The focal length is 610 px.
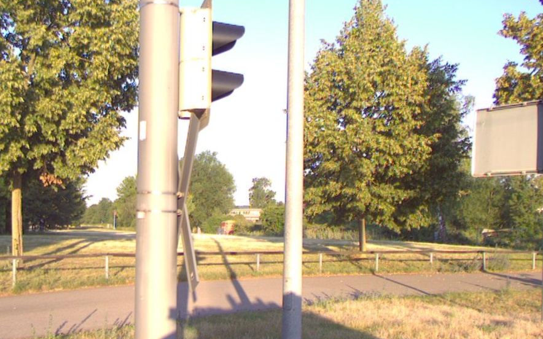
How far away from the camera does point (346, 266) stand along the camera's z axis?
20.0 metres

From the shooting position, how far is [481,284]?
16608mm

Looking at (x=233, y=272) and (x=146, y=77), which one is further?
(x=233, y=272)

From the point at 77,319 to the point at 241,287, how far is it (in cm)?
531

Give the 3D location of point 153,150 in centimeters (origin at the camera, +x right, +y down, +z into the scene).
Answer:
(-86, -14, 442)

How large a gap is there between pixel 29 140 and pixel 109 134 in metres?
2.30

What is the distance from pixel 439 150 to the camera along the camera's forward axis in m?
20.1

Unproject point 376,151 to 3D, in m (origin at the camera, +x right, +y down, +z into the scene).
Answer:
(3.19, -0.51, 20.57)

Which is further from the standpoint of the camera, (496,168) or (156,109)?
(496,168)

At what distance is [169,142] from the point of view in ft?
14.7

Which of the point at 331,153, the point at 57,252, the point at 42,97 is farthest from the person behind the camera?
the point at 331,153

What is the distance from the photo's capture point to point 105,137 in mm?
14651

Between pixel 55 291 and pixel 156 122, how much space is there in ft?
28.0

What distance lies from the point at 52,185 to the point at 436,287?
33.6ft

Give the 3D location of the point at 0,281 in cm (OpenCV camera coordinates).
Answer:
(-567, 225, 1196)

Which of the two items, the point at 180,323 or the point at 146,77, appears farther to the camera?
the point at 180,323

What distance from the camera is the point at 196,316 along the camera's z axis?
29.7ft

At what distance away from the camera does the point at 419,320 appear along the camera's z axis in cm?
906

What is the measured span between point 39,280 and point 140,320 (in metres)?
4.65

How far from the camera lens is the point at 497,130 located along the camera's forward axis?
1114 centimetres

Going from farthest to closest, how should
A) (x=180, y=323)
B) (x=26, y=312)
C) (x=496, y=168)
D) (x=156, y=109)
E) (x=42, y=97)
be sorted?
(x=42, y=97) > (x=496, y=168) > (x=26, y=312) > (x=180, y=323) > (x=156, y=109)

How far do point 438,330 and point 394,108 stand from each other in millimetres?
12770

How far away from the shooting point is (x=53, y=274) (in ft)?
45.4
